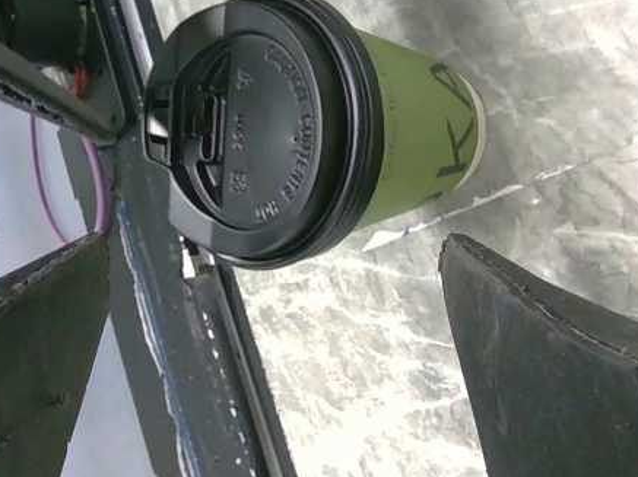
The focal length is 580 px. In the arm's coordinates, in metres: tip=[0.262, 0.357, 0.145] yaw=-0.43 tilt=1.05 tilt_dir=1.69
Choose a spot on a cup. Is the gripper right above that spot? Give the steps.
Cup: pixel (311, 130)
Where the gripper would land: (322, 237)
Gap right in the picture: about 0.002 m
Gap up in the picture: about 0.029 m
Picture right, in the arm's axes = (cos(yaw), sin(yaw)) = (cos(-0.43), sin(-0.43)) = (0.909, -0.417)
Picture up, in the arm's axes = (-sin(yaw), cos(yaw)) = (0.417, 0.909)
Move = gap right * picture right + gap up * picture up = 0.002 * (0.909, -0.417) + 0.029 * (0.417, 0.909) = (0.014, 0.026) m
Goal = tip + move = (0.262, 0.357) + (0.014, 0.026) = (0.276, 0.383) m
Length of the move = sqrt(0.014^2 + 0.026^2) = 0.030 m
Lined up (within 0.02 m)? 0.030 >= 0.02, so no
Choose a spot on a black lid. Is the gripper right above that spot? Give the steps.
Black lid: pixel (247, 91)
Where the gripper would land: (322, 237)
Gap right in the picture: about -0.023 m
Gap up in the picture: about 0.042 m
Picture right, in the arm's axes = (cos(yaw), sin(yaw)) = (cos(-0.43), sin(-0.43)) = (0.909, -0.417)
Picture up, in the arm's axes = (-sin(yaw), cos(yaw)) = (0.417, 0.909)
Move = gap right * picture right + gap up * picture up = -0.023 * (0.909, -0.417) + 0.042 * (0.417, 0.909) = (-0.003, 0.048) m
Goal = tip + move = (0.262, 0.357) + (-0.003, 0.048) = (0.259, 0.405) m
Length of the move = sqrt((-0.003)^2 + 0.048^2) = 0.048 m
Lined up (within 0.02 m)? 0.048 >= 0.02, so no
